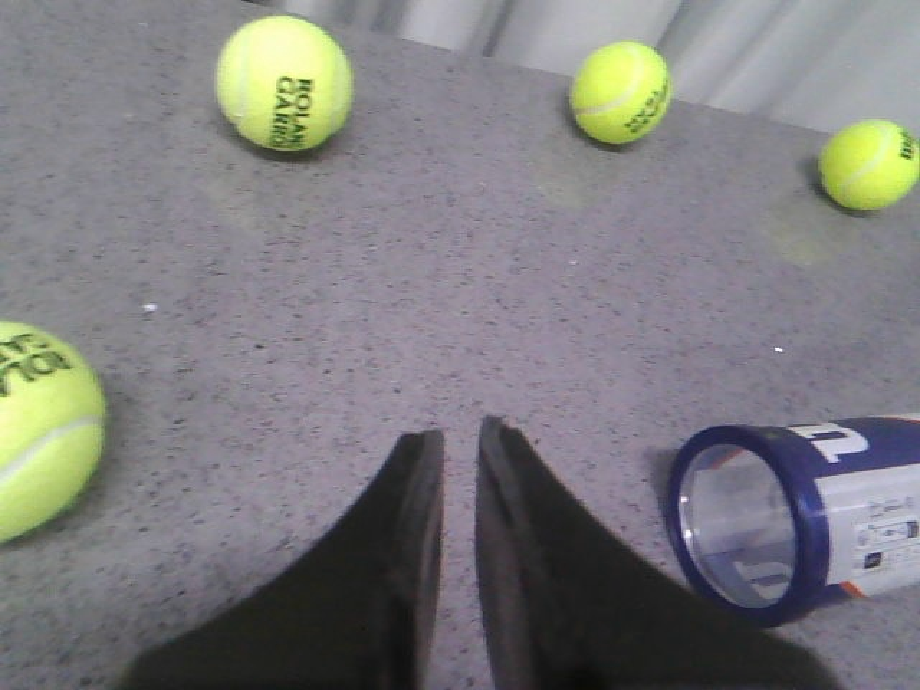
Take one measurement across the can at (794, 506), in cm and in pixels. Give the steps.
Real size ≈ 7.1 cm
Opposite edges: (790, 426), (801, 615)
Apparent size = √((801 − 790)² + (615 − 426)²) = 189 px
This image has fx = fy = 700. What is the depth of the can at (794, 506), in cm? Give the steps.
Depth = focal length × real size ÷ apparent size = 700 × 7.1 ÷ 189 = 26.3 cm
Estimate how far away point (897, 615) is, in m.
0.331
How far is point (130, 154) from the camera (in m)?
0.354
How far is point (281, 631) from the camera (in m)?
0.062
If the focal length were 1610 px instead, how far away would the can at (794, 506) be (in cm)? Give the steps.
Depth = focal length × real size ÷ apparent size = 1610 × 7.1 ÷ 189 = 60.5 cm
